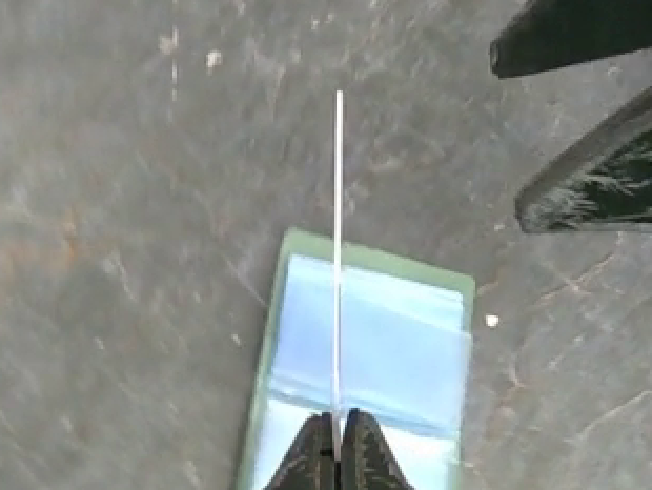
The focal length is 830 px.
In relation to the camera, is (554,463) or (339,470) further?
(554,463)

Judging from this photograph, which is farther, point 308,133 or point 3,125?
point 308,133

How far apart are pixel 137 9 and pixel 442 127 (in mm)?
176

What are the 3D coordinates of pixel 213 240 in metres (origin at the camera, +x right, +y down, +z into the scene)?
(-0.055, -0.001, 0.411)

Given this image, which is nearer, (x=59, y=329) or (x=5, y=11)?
(x=59, y=329)

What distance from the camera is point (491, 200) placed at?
18.17 inches

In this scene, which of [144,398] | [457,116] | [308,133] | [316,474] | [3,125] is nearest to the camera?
[316,474]

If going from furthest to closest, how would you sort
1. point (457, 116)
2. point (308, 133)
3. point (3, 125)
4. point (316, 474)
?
1. point (457, 116)
2. point (308, 133)
3. point (3, 125)
4. point (316, 474)

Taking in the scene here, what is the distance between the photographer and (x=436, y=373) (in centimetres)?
40.3

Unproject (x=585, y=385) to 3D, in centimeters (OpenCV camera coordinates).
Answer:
(13.9, 7.5, 43.1)

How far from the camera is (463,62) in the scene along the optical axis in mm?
494

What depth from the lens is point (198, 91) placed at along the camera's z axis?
44.2 centimetres

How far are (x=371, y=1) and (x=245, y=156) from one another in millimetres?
132

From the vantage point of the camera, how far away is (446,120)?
0.475 m

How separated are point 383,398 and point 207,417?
0.084 m

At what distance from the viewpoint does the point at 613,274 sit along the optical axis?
46.4cm

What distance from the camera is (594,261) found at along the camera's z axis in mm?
464

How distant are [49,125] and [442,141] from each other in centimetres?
20.8

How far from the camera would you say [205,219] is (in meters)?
0.414

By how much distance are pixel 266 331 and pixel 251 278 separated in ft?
0.092

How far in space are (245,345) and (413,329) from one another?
0.275ft

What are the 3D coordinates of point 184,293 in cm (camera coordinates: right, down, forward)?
(-6.8, 2.4, 39.7)

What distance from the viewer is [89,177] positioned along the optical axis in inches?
16.05
